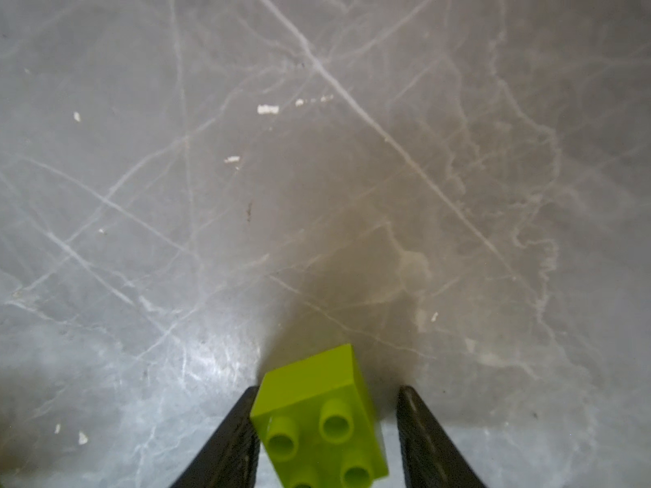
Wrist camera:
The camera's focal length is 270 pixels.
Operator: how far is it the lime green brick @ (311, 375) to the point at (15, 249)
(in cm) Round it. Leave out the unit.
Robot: 11
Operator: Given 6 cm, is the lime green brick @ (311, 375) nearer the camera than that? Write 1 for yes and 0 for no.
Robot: 0
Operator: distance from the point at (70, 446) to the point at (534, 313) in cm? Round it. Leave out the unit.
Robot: 18
